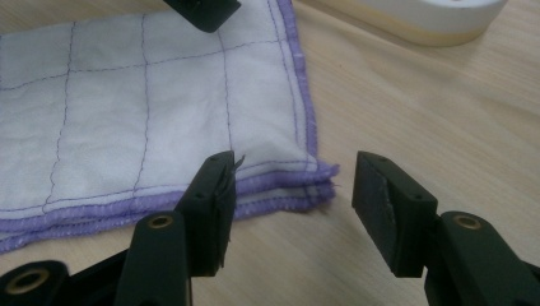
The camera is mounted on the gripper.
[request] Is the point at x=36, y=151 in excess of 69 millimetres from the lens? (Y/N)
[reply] Y
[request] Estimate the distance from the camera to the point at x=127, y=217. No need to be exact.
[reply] The point at x=127, y=217 has a depth from the camera of 130 millimetres.
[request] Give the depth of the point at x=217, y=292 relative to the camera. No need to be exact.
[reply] The range from the camera to the point at x=217, y=292 is 115 millimetres.
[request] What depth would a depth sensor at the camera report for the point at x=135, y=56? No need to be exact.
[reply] Relative to the camera, the point at x=135, y=56 sits at a depth of 173 millimetres.
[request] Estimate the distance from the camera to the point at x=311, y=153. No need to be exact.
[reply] The distance from the camera to the point at x=311, y=153 is 134 millimetres.
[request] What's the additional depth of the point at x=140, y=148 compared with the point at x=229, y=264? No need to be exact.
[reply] The extra depth of the point at x=140, y=148 over the point at x=229, y=264 is 27 millimetres.
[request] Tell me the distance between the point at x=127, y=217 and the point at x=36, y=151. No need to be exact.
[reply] Measured in 3D, the distance from the point at x=127, y=217 to the point at x=36, y=151 is 71 millimetres.
